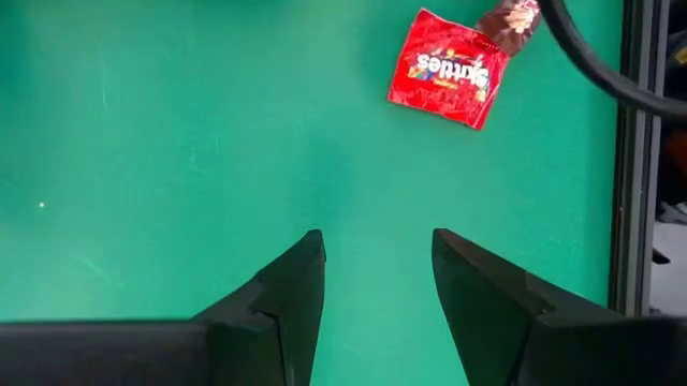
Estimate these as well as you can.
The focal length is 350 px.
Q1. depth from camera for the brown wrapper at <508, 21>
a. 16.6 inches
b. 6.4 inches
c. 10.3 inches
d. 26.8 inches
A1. c.

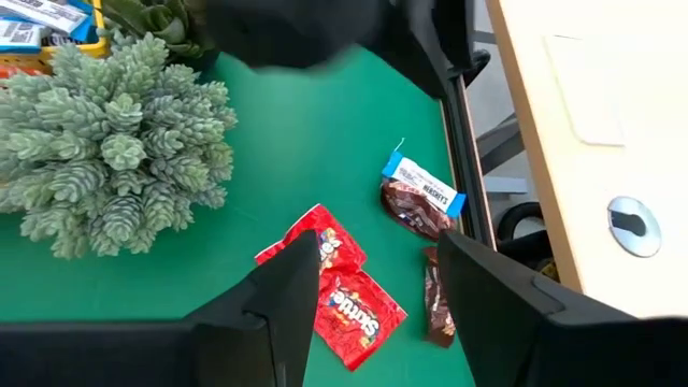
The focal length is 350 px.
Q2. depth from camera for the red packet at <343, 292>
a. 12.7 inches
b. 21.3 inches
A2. a.

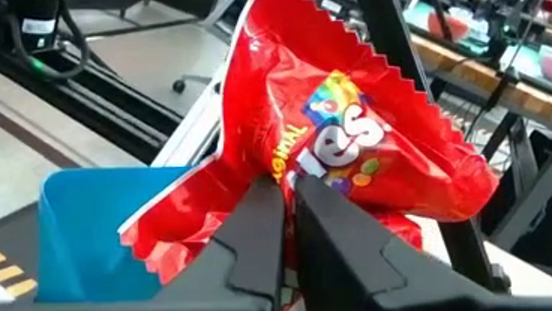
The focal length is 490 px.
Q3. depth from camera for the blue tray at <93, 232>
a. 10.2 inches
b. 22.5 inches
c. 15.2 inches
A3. a.

